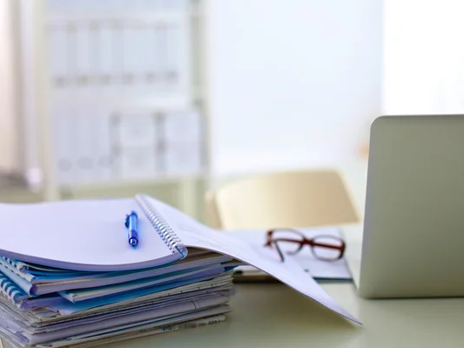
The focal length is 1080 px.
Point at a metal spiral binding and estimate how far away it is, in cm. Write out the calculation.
Pixel: (162, 227)
Endpoints: (137, 195), (184, 255)
Span in the image = sqrt((184 - 137)^2 + (255 - 195)^2) = 76 px
True span ≈ 9.6 cm
Depth = focal length * true span / span in the image = 1080 * 9.6 / 76 = 136.4 cm
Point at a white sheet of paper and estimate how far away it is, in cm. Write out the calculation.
Pixel: (246, 255)
Endpoints: (145, 196), (359, 322)
Span in the image = sqrt((359 - 145)^2 + (322 - 196)^2) = 248 px
True span ≈ 32.8 cm
Depth = focal length * true span / span in the image = 1080 * 32.8 / 248 = 142.8 cm
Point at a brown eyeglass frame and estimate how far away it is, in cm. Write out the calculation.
Pixel: (304, 243)
Endpoints: (265, 238), (345, 249)
Span in the image = sqrt((345 - 265)^2 + (249 - 238)^2) = 81 px
True span ≈ 12.3 cm
Depth = focal length * true span / span in the image = 1080 * 12.3 / 81 = 164.0 cm
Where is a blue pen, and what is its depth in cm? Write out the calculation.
Pixel: (132, 228)
Endpoints: (131, 211), (133, 246)
Span in the image = sqrt((133 - 131)^2 + (246 - 211)^2) = 35 px
True span ≈ 4.4 cm
Depth = focal length * true span / span in the image = 1080 * 4.4 / 35 = 135.8 cm
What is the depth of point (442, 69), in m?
1.827
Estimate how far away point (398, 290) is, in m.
1.457
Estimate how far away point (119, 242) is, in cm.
135.9
